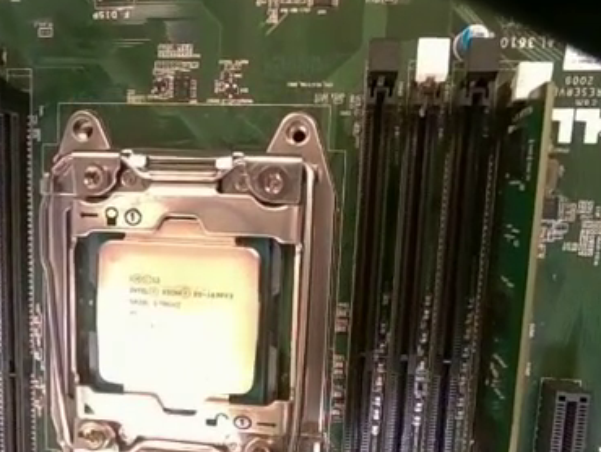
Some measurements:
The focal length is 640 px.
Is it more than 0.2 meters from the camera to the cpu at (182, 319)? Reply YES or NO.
NO

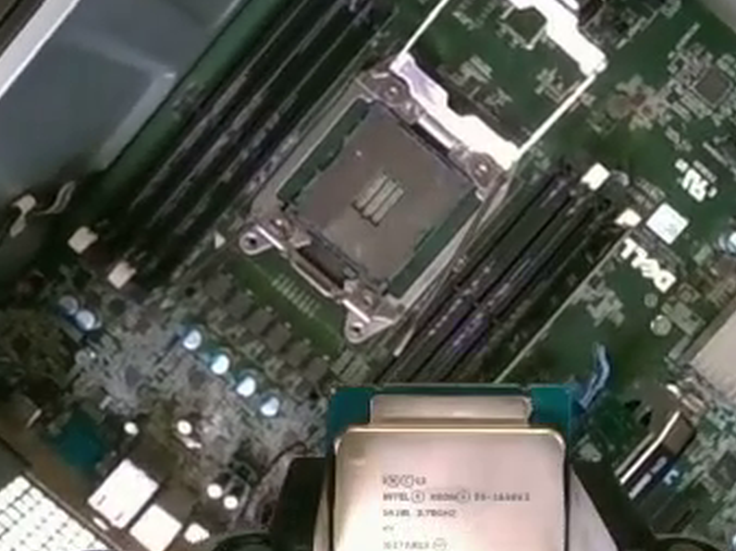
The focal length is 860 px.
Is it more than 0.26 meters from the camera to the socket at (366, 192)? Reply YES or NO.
YES

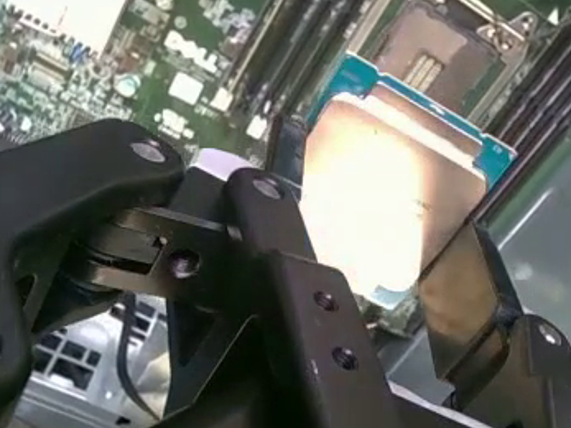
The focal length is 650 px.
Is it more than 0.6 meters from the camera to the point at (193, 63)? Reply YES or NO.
NO

